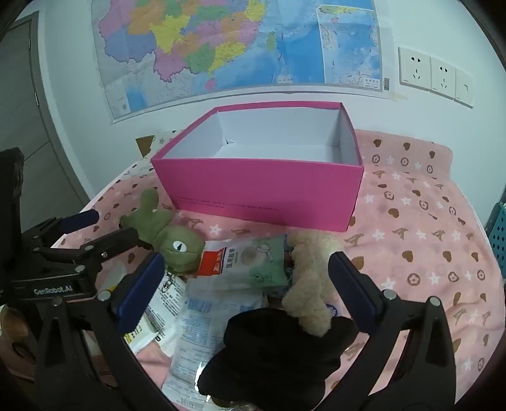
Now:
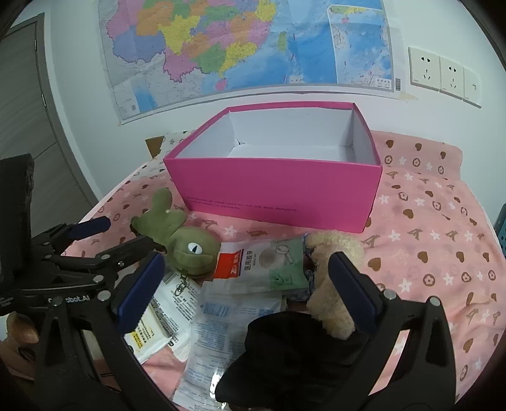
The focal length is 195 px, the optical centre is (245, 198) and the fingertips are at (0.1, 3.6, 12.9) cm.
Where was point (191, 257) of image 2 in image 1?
[176, 254]
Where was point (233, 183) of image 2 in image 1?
[218, 183]
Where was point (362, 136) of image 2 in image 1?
[347, 136]
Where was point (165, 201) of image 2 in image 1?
[152, 201]
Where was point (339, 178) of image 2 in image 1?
[321, 178]
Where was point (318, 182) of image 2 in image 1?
[300, 183]
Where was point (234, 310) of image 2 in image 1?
[216, 306]
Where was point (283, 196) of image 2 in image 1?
[266, 196]
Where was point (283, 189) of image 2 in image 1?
[266, 189]
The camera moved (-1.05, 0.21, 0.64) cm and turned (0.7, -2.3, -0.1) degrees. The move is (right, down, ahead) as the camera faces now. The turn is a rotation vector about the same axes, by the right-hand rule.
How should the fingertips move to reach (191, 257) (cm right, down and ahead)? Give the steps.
In image 1: (176, 254)
Lens distortion: small
Without the rotation = (176, 254) rotated by (-0.7, 2.3, 0.1) degrees = (184, 256)
Parallax in x = 184 - 191 = -7 px, too small to triangulate
Depth by eye ≈ 19.4 cm
Right of the camera ≈ -5.7 cm
Down from the camera ≈ 6.2 cm
From the fingertips = (right, down, depth) - fingertips = (-5.7, 6.2, 19.4) - (0.1, 3.6, 12.9) = (-5.8, 2.6, 6.5) cm
Is that point where the fingertips would close? no
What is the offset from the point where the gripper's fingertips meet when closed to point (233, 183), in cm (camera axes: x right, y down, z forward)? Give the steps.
In image 1: (218, 183)
Lens distortion: small
Without the rotation = (218, 183) rotated by (-0.7, 2.3, 0.1) degrees = (226, 185)
Parallax in x = 226 - 233 = -7 px, too small to triangulate
Depth by eye ≈ 24.9 cm
Right of the camera = (x - centre x) * depth / focal length = (233 - 245) * 24.9 / 195 = -1.5 cm
Down from the camera = (y - centre y) * depth / focal length = (183 - 198) * 24.9 / 195 = -1.9 cm
From the fingertips = (right, down, depth) - fingertips = (-1.5, -1.9, 24.9) - (0.1, 3.6, 12.9) = (-1.6, -5.5, 12.0) cm
Is that point where the fingertips would close? no
